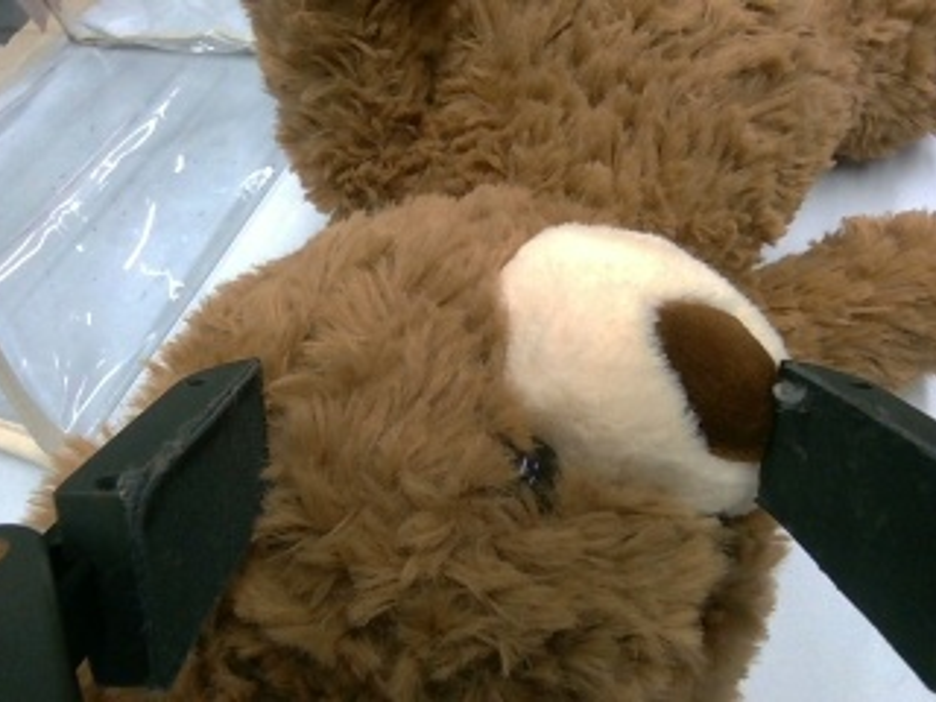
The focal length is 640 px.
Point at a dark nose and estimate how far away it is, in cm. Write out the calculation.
Location: (721, 370)
Edges: (693, 305), (762, 447)
Apparent size = √((762 - 693)² + (447 - 305)²) = 158 px
Physical size ≈ 2.2 cm
Distance from the camera = focal length × physical size / apparent size = 640 × 2.2 / 158 = 8.9 cm
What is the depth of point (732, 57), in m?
0.151
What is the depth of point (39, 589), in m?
0.052
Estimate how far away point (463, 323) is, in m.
0.093
